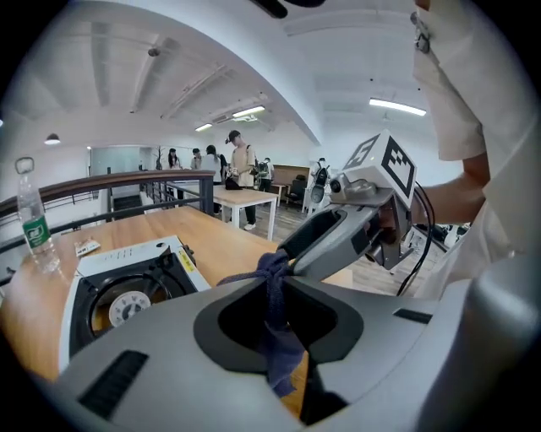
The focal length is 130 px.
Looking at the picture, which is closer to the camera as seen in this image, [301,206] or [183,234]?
[183,234]

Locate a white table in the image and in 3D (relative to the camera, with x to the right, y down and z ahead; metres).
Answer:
[240,202], at (-0.275, -0.115, 1.152)

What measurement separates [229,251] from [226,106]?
16.496 feet

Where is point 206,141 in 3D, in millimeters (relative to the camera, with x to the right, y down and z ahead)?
(-2944, -3436, 5061)

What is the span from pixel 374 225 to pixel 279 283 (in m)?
0.116

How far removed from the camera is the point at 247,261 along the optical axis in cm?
36.4

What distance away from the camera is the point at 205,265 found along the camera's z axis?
1.045 ft

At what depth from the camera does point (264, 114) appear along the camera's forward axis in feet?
11.643

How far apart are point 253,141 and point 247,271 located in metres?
5.286

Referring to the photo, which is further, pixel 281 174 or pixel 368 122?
pixel 281 174

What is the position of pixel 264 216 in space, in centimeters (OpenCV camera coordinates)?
(-15.4, 2.6, 311.4)

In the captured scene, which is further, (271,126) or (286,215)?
(271,126)

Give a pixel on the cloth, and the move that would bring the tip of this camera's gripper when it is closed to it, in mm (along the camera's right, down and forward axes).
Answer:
(275, 312), offset (-4, 29, -18)

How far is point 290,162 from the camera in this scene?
4136 millimetres

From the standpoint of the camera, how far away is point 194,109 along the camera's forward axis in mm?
3376

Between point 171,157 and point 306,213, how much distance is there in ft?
13.158

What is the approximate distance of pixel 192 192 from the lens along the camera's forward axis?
1.221 metres

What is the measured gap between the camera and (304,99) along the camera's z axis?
73.59 inches

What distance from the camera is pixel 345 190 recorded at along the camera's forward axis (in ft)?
0.463

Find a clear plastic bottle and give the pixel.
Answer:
(33, 224)
